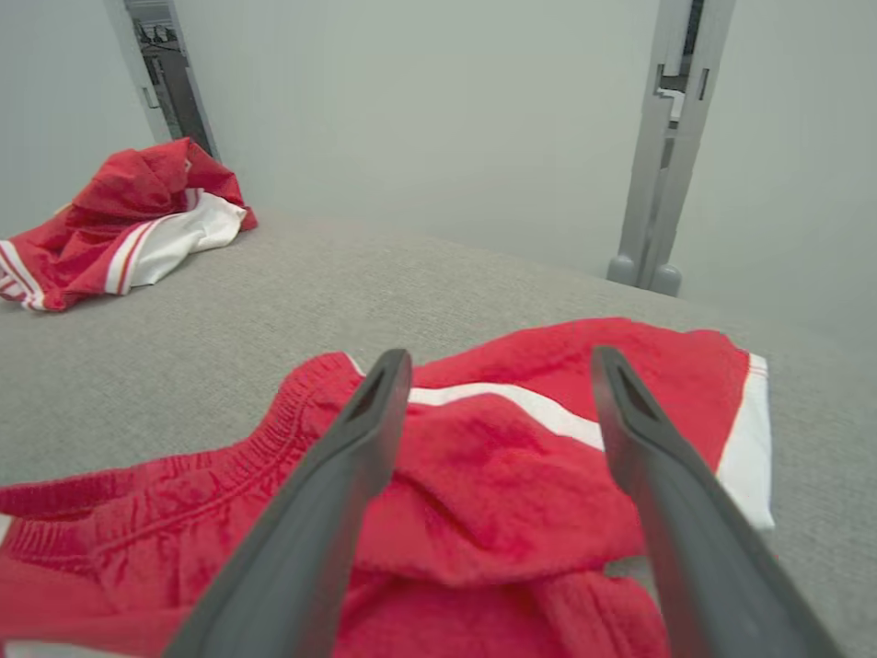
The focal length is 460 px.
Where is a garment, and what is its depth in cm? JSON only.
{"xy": [158, 210], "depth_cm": 42.0}
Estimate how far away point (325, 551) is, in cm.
6.4
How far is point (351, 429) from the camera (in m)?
0.083
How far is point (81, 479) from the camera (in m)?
0.191
